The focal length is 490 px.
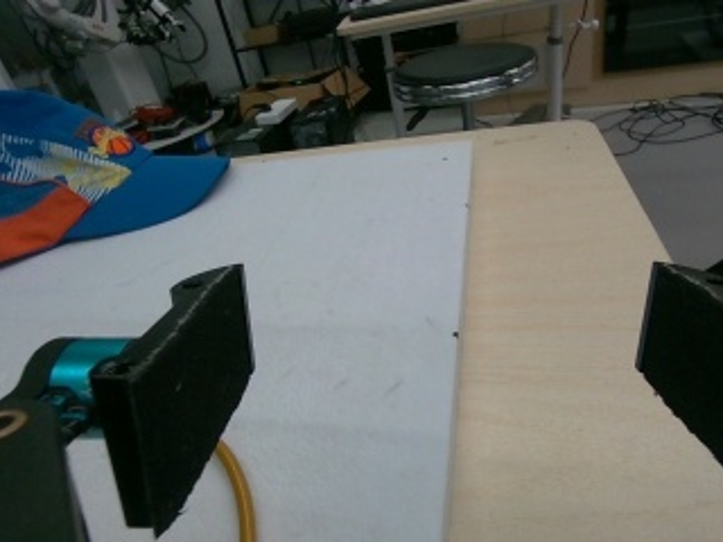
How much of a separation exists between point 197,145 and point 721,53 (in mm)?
2740

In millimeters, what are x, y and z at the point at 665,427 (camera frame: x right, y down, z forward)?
(116, 60, 180)

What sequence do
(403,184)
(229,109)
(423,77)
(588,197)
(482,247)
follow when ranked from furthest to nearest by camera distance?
(229,109) > (423,77) > (403,184) > (588,197) > (482,247)

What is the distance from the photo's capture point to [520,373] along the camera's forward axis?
0.22m

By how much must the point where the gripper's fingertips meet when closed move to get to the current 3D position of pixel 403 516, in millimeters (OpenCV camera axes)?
(-3, 72, 44)

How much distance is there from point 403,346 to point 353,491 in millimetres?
71

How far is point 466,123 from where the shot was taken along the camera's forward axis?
1.15 m

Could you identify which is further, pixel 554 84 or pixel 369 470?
pixel 554 84

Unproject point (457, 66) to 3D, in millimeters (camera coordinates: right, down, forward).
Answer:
(203, -431, 1021)

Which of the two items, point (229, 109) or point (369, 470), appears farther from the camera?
point (229, 109)

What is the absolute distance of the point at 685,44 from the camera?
212.1 cm

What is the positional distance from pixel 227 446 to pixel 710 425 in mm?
162

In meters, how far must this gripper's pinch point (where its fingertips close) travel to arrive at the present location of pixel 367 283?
0.16

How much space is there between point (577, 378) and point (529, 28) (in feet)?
8.08

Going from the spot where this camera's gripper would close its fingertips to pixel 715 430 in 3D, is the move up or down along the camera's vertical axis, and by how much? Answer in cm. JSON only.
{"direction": "down", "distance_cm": 2.0}

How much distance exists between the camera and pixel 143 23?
265.0 cm

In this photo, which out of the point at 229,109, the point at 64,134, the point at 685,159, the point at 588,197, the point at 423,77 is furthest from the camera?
the point at 229,109

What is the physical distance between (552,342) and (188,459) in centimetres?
19.2

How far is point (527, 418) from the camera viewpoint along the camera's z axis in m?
0.20

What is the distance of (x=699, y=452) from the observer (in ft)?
0.55

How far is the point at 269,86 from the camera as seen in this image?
9.188 feet

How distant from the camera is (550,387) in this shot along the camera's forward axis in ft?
0.68

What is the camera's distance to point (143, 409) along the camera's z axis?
0.07 meters

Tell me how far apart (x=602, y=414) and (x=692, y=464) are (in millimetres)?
34

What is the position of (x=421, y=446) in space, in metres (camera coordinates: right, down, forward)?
(0.022, 0.063, 0.175)

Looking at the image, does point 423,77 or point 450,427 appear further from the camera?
point 423,77

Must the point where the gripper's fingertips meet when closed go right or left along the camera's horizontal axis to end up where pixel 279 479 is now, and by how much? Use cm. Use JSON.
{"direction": "left", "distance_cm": 4.5}
